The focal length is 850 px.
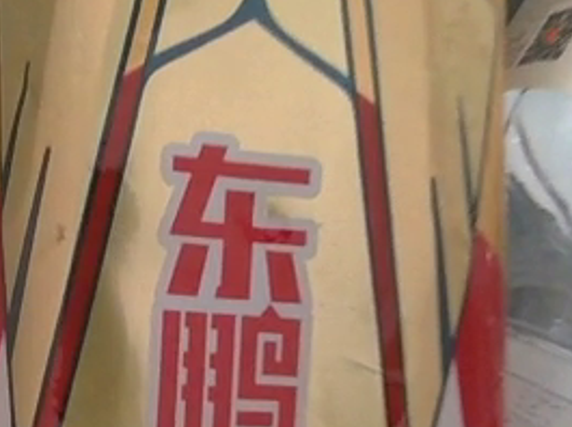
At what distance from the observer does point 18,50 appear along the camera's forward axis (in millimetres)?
86

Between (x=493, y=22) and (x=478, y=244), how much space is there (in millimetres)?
25

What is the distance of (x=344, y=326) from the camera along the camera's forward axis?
0.283ft

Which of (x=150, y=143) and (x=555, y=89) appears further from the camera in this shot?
(x=555, y=89)

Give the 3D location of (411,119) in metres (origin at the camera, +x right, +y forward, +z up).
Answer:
(0.012, 0.091, 0.009)

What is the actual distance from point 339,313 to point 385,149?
0.017m

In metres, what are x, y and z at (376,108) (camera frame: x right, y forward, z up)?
(0.009, 0.088, 0.010)

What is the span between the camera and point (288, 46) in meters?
0.085

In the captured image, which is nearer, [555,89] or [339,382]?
[339,382]

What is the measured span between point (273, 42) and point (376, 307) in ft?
0.092

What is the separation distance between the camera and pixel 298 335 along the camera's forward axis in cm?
8.5

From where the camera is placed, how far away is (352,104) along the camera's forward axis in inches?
3.44

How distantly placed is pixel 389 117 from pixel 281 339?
0.025m

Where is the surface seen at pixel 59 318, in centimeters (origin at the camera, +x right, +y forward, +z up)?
(-2.1, 7.9, -1.0)

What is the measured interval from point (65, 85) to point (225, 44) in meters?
0.016

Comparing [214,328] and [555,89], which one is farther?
[555,89]

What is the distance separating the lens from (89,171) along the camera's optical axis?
8.0 centimetres

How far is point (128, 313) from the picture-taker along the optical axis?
80mm

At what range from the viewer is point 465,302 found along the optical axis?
0.094 m

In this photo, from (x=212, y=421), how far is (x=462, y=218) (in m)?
0.035

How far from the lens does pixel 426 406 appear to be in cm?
9.0
